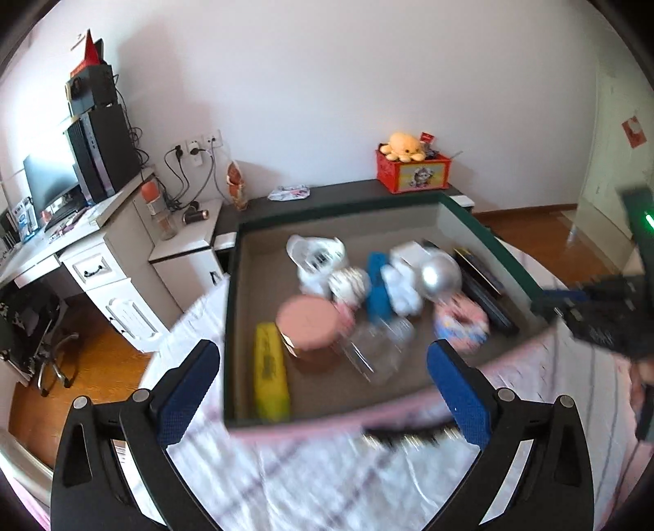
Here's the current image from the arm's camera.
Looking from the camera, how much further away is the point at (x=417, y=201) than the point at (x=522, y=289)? 0.123 m
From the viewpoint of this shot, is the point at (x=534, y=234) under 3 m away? yes
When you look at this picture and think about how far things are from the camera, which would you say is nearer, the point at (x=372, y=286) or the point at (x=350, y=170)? the point at (x=372, y=286)
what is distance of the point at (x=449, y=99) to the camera 1.013 m
